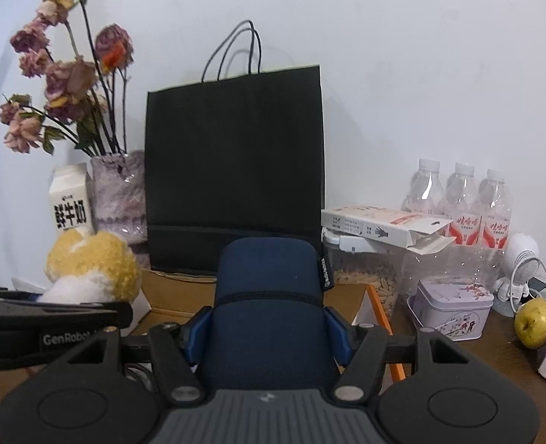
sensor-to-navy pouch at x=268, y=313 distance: 11.9 cm
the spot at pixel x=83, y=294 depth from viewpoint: 14.1 cm
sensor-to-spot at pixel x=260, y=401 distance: 5.1 cm
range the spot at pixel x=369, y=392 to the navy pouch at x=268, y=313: 7.0 cm
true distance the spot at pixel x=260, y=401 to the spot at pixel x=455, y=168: 43.1 cm
